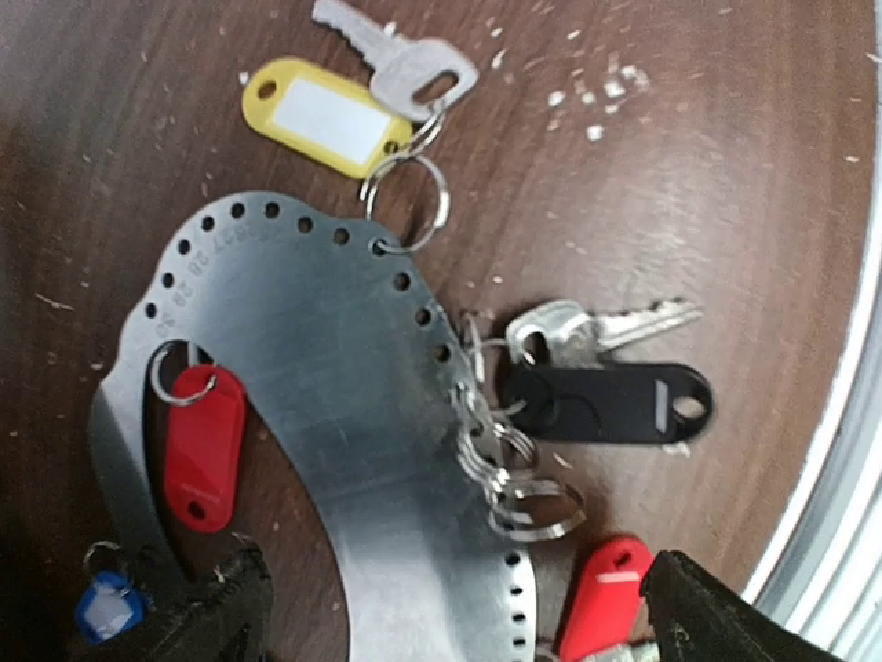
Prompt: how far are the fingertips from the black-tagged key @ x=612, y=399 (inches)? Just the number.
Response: 2.1

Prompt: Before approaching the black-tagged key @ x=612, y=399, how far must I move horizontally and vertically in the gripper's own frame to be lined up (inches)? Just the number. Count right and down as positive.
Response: 1.4, -1.3

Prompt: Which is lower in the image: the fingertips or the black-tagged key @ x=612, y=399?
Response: the fingertips

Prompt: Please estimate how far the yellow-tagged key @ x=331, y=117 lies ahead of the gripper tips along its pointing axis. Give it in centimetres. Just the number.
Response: 5.3

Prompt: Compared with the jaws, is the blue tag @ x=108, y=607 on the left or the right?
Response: left

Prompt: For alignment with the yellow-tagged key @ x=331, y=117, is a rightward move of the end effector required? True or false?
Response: false

